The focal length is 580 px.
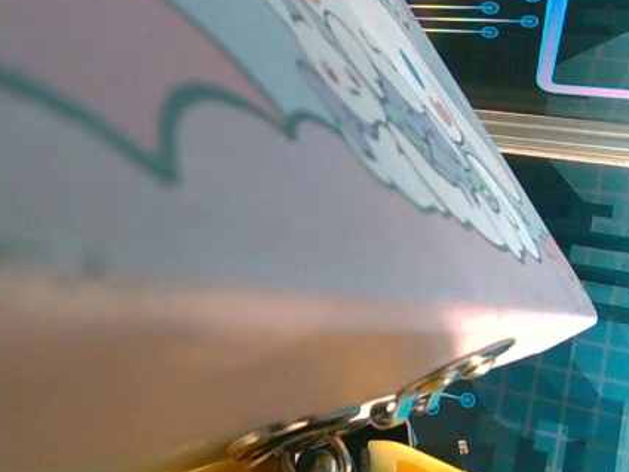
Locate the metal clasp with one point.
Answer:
(439, 386)

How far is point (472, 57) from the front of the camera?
66.4 centimetres

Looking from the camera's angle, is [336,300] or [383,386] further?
[383,386]

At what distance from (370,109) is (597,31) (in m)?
0.59

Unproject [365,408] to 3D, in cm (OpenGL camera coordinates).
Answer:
(0.7, -2.4, -7.8)

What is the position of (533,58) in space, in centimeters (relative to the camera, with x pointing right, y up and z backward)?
(24.0, 19.4, -63.7)

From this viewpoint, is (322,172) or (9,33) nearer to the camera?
(9,33)

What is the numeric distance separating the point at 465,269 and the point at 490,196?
0.04m

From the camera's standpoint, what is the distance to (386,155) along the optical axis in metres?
0.08

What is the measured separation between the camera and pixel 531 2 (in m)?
0.56

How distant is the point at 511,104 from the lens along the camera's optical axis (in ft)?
2.40

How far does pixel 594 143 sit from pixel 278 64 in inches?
29.15

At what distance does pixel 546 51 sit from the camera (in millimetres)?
623

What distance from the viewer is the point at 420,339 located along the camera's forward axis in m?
0.07

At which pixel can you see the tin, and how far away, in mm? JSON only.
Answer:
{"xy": [141, 205], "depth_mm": 42}

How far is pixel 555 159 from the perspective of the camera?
29.26 inches

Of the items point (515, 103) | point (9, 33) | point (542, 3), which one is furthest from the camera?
point (515, 103)

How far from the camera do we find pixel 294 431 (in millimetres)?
73

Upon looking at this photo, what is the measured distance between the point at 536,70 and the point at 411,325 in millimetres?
666
